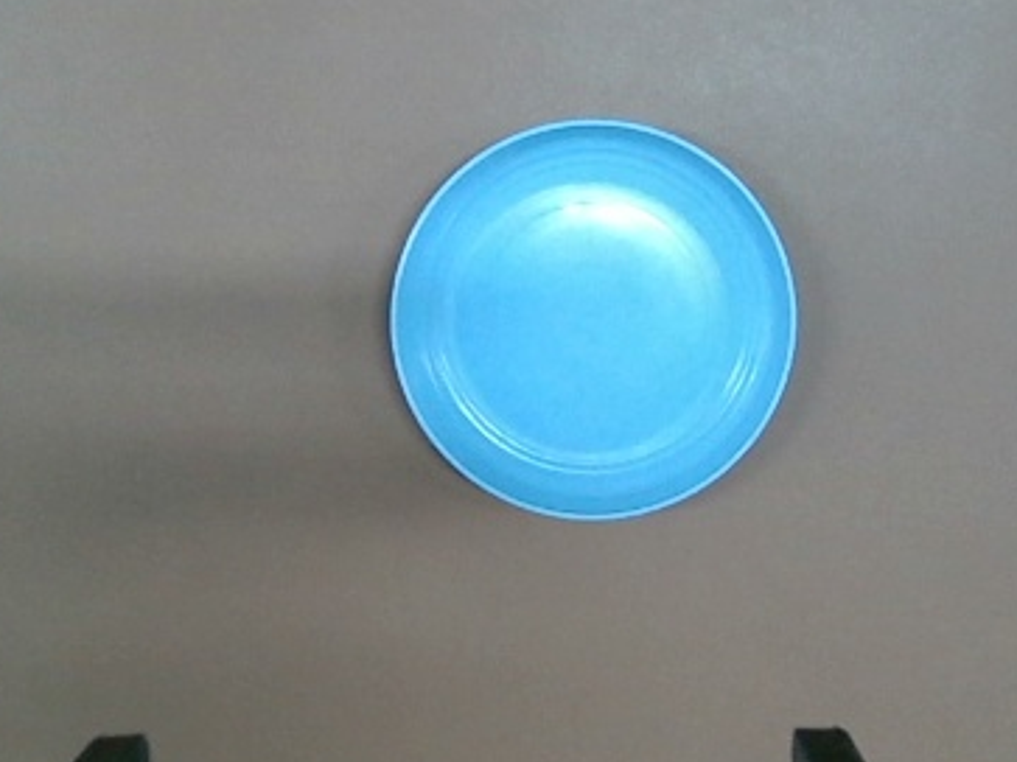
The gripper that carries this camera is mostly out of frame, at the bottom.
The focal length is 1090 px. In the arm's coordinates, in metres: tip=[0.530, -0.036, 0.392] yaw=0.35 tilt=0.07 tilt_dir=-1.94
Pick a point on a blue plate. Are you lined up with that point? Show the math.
Blue plate: pixel (598, 317)
Where the gripper would land: (555, 338)
Error right in the picture ≈ 0.022 m
Error up in the picture ≈ 0.010 m
Picture right, in the arm's axes = (cos(yaw), sin(yaw)) = (cos(0.35), sin(0.35)) = (0.939, 0.343)
Picture up, in the arm's axes = (-sin(yaw), cos(yaw)) = (-0.343, 0.939)
Move = error right × picture right + error up × picture up = 0.022 × (0.939, 0.343) + 0.010 × (-0.343, 0.939) = (0.017, 0.017) m
Target = tip + move = (0.530, -0.036) + (0.017, 0.017) = (0.547, -0.019) m
Distance to move = √(0.017² + 0.017²) = 0.024 m
Lined up (within 0.02 m)? 0.024 ≥ 0.02, so no
